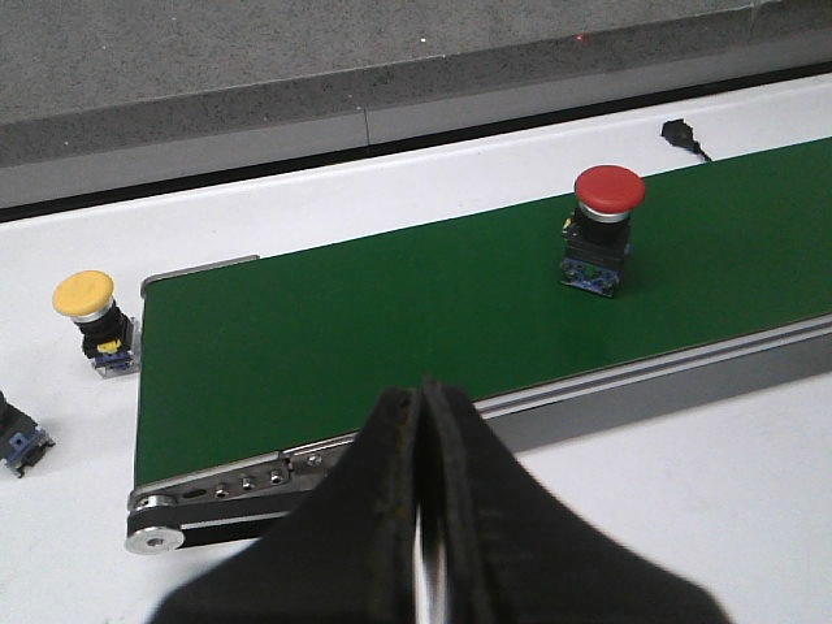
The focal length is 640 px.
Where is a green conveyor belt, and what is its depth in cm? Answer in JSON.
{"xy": [273, 354], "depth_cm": 38.4}
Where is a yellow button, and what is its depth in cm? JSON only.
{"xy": [82, 293], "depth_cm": 42.2}
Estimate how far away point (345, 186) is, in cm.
59.6
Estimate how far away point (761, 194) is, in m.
0.455
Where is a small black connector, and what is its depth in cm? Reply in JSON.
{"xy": [677, 133], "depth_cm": 60.8}
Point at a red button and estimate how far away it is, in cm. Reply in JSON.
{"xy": [611, 189], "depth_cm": 35.6}
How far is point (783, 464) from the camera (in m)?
0.394
